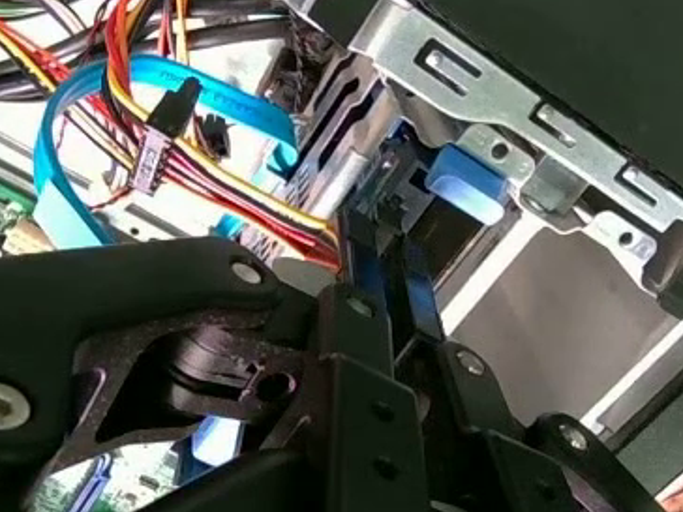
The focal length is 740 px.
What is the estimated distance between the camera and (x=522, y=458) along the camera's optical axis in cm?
9.7

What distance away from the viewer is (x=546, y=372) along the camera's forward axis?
231mm

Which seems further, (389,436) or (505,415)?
(505,415)

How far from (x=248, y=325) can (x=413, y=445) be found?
0.108 feet

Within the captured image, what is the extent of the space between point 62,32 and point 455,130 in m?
0.190

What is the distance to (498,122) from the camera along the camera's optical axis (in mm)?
141

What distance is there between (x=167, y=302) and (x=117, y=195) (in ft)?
0.685

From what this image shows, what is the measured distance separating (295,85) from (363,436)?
19.6cm

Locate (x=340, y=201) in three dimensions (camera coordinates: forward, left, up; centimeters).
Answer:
(16.8, 0.0, 1.2)

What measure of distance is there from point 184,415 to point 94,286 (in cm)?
2.6

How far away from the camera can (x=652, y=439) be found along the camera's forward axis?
0.170 metres

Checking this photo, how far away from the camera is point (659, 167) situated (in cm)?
14.1

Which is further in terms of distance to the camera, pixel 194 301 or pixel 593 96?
pixel 593 96

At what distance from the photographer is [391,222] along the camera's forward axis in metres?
0.161

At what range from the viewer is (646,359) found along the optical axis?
16.8 centimetres

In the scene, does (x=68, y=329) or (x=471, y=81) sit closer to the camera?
(x=68, y=329)

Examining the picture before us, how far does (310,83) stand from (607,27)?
0.471ft

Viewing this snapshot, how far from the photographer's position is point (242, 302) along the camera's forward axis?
107mm

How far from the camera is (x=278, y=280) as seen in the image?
0.385ft

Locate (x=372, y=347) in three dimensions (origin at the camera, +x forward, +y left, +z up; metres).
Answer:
(0.110, -0.005, -0.014)

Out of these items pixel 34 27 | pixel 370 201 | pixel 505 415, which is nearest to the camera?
pixel 505 415

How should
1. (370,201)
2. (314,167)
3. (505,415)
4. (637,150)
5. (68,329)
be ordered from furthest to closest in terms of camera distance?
(314,167), (370,201), (637,150), (505,415), (68,329)

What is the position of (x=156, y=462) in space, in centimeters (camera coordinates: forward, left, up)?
(36.4, 9.3, -10.4)
